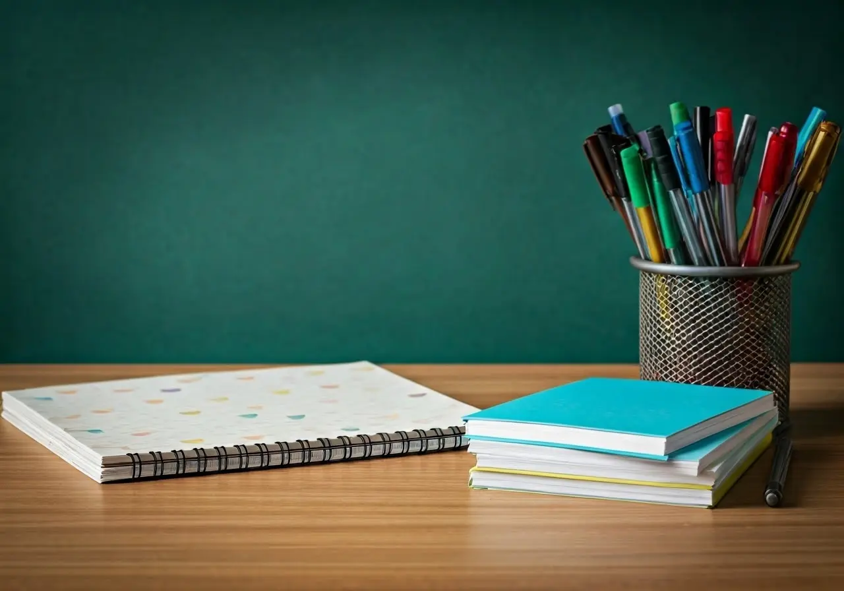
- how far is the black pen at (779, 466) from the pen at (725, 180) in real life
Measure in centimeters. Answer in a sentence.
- The segment joining the pen at (725, 180) and the black pen at (779, 466) has a length of 17.0 centimeters.
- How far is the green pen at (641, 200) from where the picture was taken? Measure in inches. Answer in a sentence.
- In camera coordinates, the green pen at (641, 200) has a depth of 33.5 inches.
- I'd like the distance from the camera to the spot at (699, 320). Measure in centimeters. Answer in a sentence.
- In camera coordinates, the spot at (699, 320) has a depth of 86.0 centimeters.
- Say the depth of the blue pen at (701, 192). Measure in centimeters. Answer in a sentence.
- In this image, the depth of the blue pen at (701, 192) is roughly 83.8 centimeters.
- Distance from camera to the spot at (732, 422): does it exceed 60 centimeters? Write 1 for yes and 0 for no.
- 1
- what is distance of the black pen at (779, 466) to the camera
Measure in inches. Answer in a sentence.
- Seen from the camera, the black pen at (779, 466) lies at a depth of 30.9 inches.
